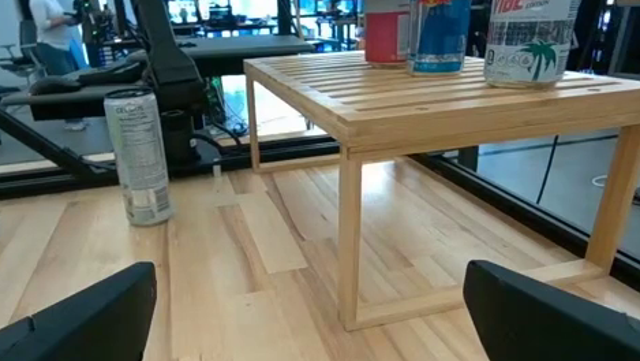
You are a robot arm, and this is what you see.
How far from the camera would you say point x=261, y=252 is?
0.460 m
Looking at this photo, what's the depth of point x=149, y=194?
0.501 m
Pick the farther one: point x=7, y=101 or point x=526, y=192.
point x=526, y=192
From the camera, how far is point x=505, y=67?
0.357 m
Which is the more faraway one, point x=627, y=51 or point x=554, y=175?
point x=627, y=51
